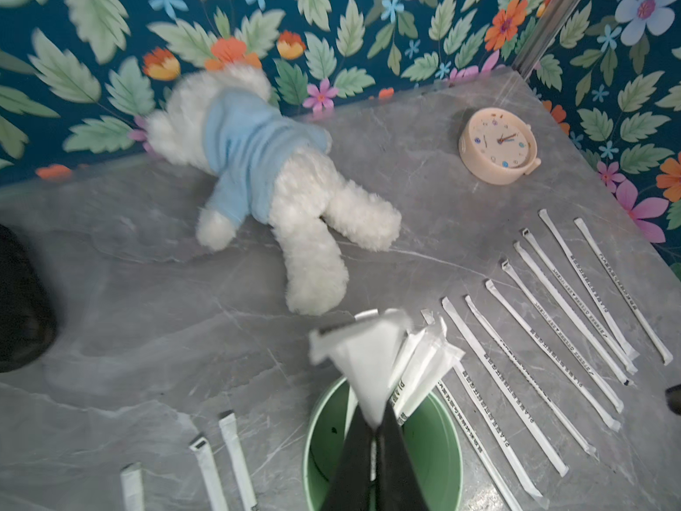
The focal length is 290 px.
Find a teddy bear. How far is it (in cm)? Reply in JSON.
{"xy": [218, 129], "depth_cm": 31.5}
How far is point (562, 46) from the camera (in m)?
0.597
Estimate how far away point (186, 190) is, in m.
0.390
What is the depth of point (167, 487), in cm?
27.8
